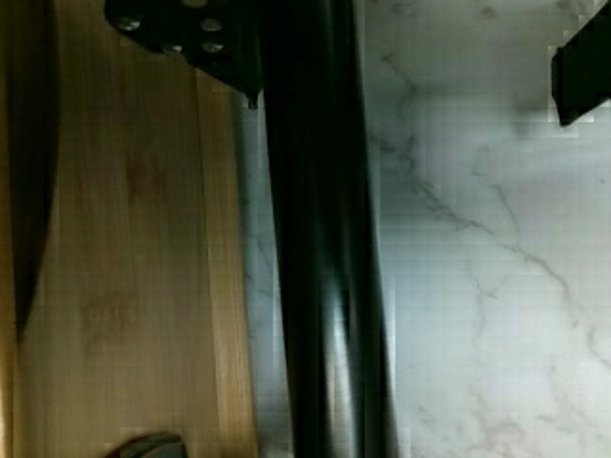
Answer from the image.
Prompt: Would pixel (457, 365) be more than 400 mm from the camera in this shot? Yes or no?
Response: no

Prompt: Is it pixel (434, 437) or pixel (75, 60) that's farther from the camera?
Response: pixel (434, 437)

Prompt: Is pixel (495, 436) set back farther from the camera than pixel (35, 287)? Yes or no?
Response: yes

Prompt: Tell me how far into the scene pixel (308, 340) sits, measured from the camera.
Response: 119 mm

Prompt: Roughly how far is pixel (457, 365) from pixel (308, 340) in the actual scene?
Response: 98 mm

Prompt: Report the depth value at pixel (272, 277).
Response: 214 mm

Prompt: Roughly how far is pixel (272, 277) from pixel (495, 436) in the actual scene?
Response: 91 mm

